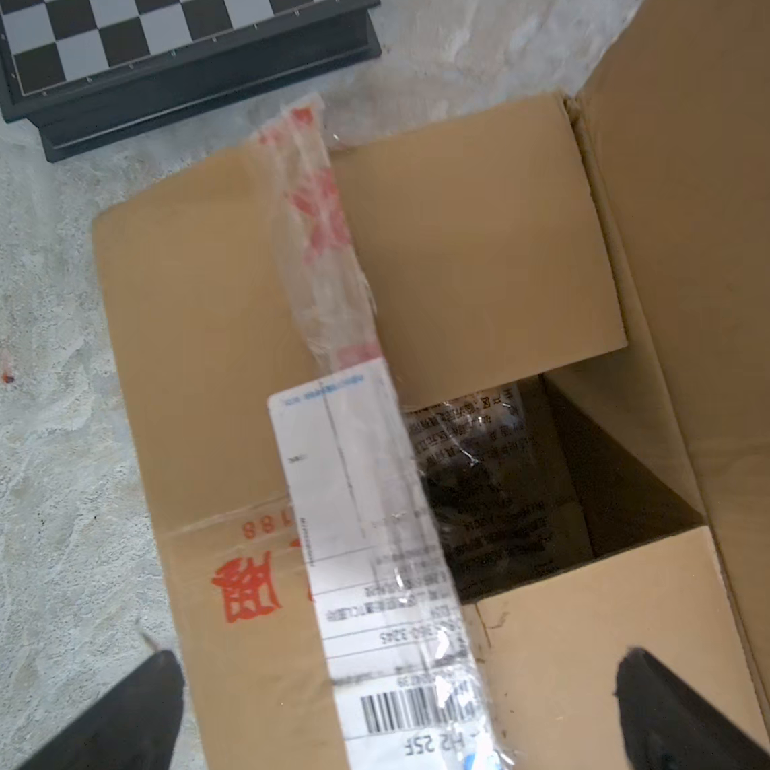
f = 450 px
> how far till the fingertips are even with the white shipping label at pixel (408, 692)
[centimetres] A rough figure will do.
3 cm along the approach axis.
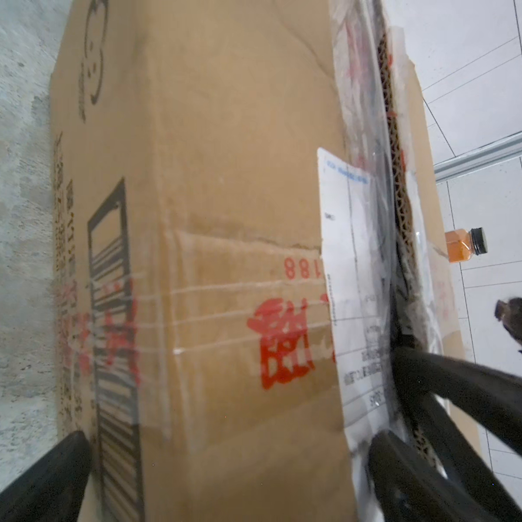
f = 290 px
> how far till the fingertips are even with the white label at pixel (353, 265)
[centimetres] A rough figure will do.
3 cm along the approach axis.
